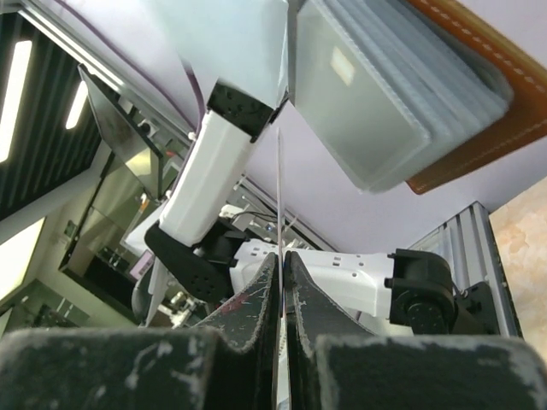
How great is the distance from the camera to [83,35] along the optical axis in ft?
2.453

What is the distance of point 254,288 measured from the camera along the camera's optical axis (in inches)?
4.00

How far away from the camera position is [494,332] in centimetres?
42.6

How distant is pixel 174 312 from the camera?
340.7 cm

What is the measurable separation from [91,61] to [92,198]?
169.95 inches

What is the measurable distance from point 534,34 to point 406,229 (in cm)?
39.2

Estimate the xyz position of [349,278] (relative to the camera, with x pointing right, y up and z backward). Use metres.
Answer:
(0.087, -0.084, -0.418)

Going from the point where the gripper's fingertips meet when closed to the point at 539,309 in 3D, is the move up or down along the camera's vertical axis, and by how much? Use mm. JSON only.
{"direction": "down", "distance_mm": 99}

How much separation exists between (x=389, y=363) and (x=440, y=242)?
0.713 meters

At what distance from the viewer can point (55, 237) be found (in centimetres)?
477.9

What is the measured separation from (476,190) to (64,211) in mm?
5032

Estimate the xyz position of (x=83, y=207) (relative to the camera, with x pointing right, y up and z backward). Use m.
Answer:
(-2.343, -0.028, -4.680)

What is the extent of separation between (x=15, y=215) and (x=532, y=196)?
4664mm

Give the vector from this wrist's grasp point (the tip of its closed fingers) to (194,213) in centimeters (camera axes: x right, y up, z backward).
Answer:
(-9.4, 1.1, -27.6)

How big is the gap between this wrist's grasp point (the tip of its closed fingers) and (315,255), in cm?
30.8

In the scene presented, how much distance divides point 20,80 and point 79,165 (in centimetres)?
191.8

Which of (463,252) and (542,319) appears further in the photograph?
(463,252)

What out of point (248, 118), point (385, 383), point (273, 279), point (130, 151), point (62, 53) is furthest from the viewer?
point (62, 53)

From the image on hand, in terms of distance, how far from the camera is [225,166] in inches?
14.98

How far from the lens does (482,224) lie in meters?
0.603

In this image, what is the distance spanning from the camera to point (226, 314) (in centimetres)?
8.5

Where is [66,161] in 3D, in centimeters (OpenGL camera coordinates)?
(-230.7, 48.1, -423.4)

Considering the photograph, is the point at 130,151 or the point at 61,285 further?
the point at 61,285

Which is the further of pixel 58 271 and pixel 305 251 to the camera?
pixel 58 271

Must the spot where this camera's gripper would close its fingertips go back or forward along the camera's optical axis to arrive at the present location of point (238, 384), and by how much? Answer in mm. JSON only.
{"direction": "back", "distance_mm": 101}

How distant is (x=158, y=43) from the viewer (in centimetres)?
71.4

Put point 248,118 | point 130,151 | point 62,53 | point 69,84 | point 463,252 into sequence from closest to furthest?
point 248,118
point 463,252
point 130,151
point 62,53
point 69,84
